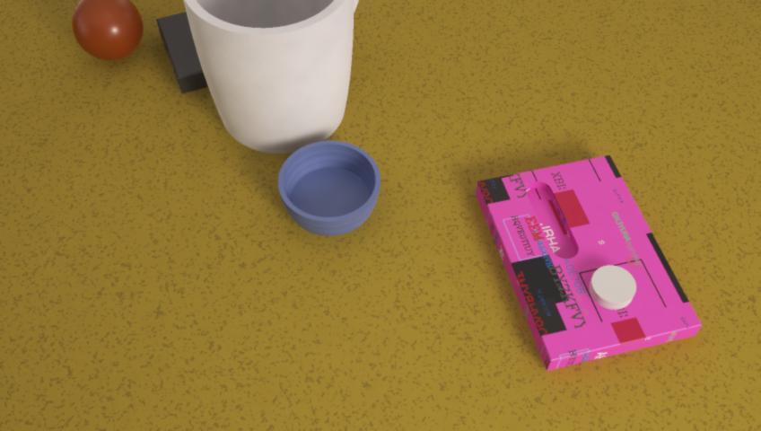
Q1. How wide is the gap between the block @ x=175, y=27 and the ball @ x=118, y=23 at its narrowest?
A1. 1.0 cm

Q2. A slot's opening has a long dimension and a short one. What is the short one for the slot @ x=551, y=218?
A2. 1.5 cm

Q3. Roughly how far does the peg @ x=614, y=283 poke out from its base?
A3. 0.7 cm

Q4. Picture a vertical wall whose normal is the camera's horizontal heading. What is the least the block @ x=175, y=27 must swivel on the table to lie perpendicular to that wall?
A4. 23°

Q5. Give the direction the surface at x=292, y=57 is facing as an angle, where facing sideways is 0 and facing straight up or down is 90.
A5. 1°

